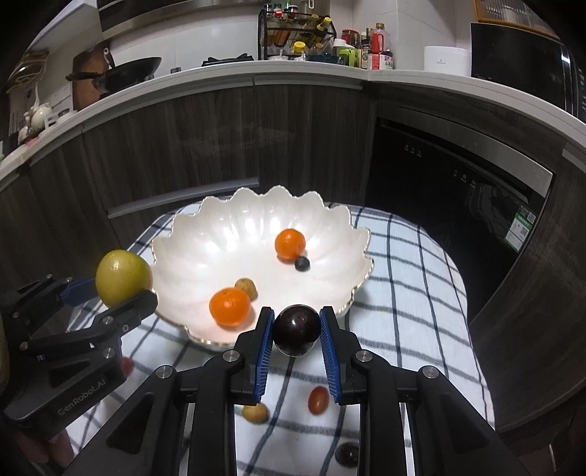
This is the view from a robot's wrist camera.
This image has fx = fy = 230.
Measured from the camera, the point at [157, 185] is 0.628 meters away.
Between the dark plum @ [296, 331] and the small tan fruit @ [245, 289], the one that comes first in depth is the dark plum.
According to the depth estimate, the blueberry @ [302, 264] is 0.309 meters from the camera.
